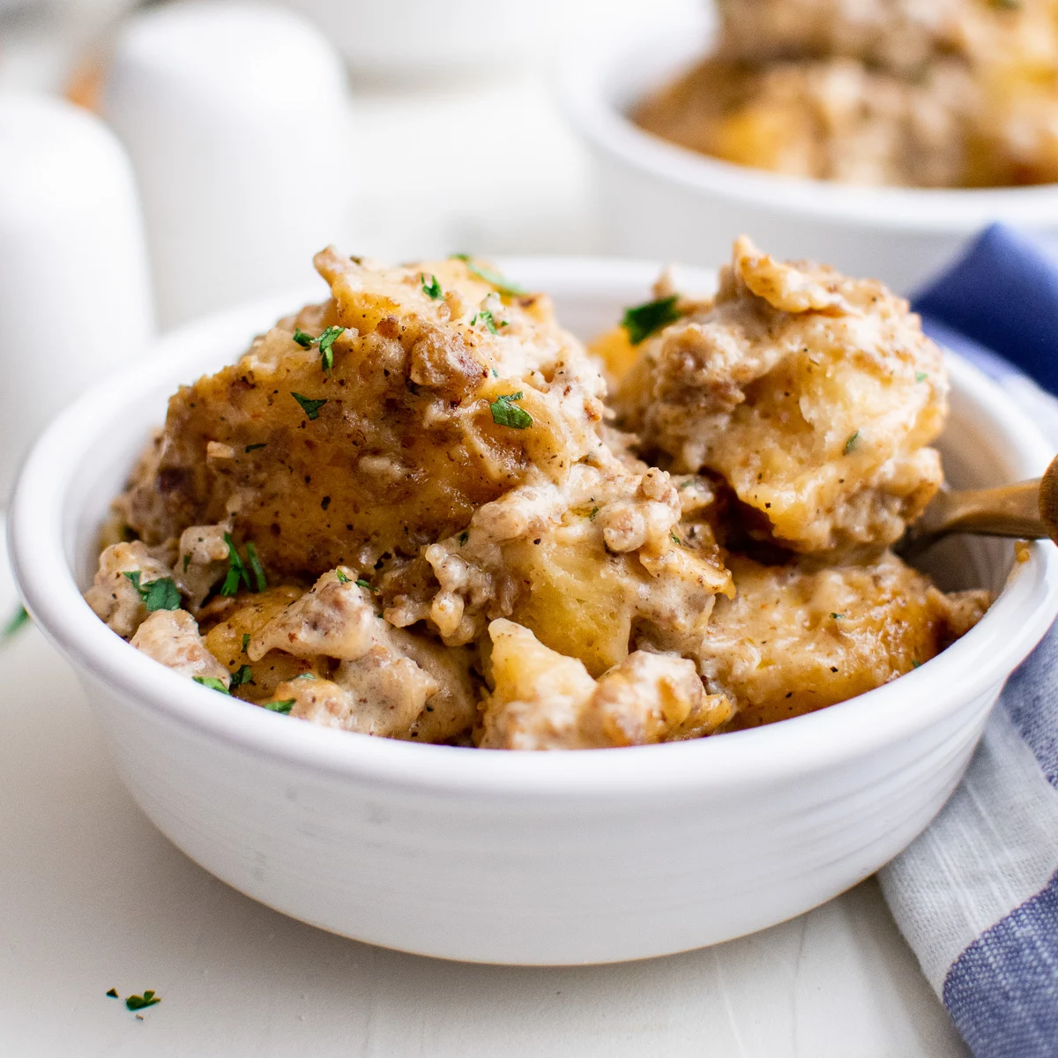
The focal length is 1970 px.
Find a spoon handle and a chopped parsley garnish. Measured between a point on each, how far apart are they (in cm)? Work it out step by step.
Spoon handle: pixel (986, 512), depth ≈ 29.9 cm
Chopped parsley garnish: pixel (490, 276), depth ≈ 31.4 cm
Offset in the image plane ≈ 8.5 cm
Depth offset = 31.4 - 29.9 = 1.5 cm
Total distance = √(offset in the image plane² + depth offset²) = √(8.5² + 1.5²) = 8.6 cm
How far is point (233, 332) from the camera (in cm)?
34.3
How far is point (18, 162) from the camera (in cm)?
40.3
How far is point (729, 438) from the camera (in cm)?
29.7
